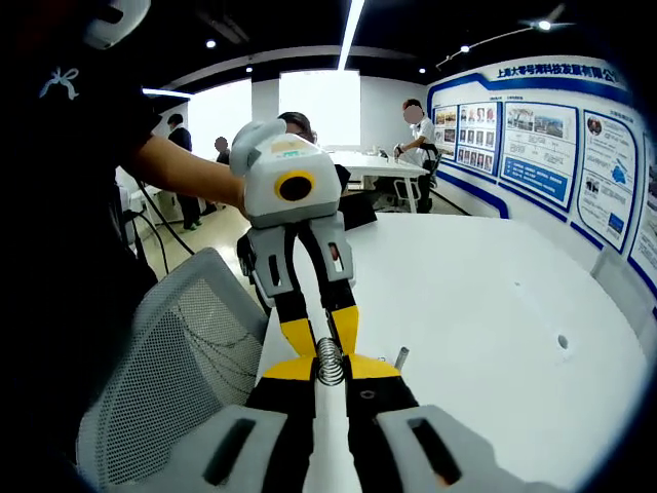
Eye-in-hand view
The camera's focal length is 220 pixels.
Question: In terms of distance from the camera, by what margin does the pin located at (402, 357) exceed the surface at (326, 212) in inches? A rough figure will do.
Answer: 2 inches.

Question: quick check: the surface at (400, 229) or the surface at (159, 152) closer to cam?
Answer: The surface at (159, 152).

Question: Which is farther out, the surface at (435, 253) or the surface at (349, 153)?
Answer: The surface at (349, 153).

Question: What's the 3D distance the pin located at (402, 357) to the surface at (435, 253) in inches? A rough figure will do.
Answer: 15 inches.

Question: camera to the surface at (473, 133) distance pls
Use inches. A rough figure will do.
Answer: 92 inches.

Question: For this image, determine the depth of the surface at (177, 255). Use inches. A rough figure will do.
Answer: 85 inches.

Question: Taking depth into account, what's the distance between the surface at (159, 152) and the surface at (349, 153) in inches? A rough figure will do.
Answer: 156 inches.

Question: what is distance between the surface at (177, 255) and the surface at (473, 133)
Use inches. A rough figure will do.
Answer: 173 inches.

